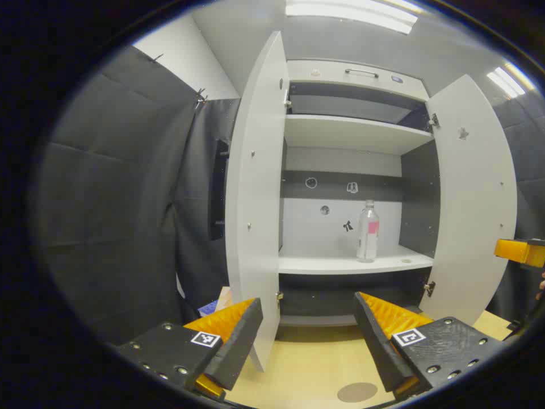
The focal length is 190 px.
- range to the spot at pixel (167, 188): 100.5 cm
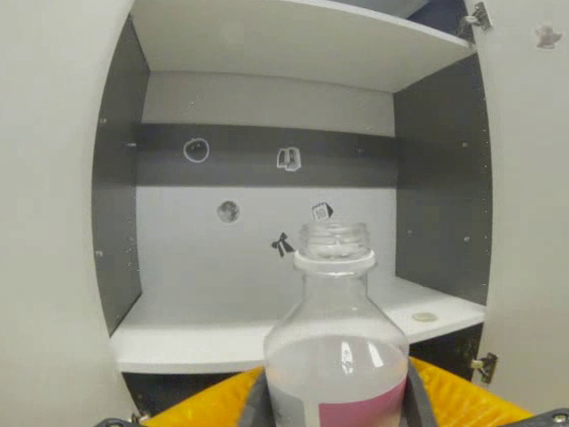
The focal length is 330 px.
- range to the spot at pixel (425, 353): 53.5 cm
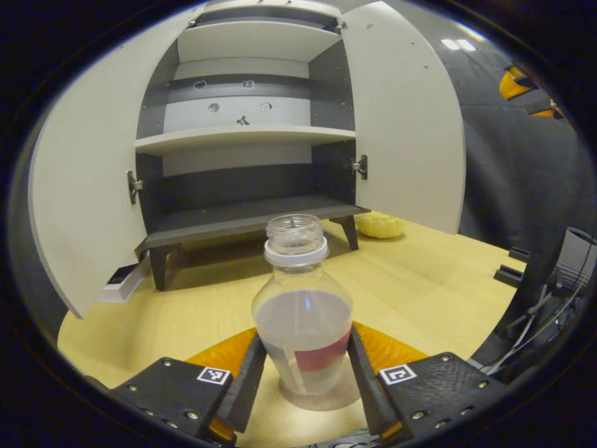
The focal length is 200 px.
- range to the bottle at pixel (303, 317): 9.5 cm
